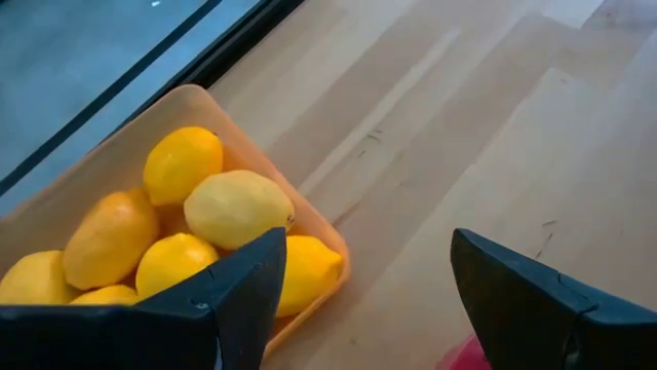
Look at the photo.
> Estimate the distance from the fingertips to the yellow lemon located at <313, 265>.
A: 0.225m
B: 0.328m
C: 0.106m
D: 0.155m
C
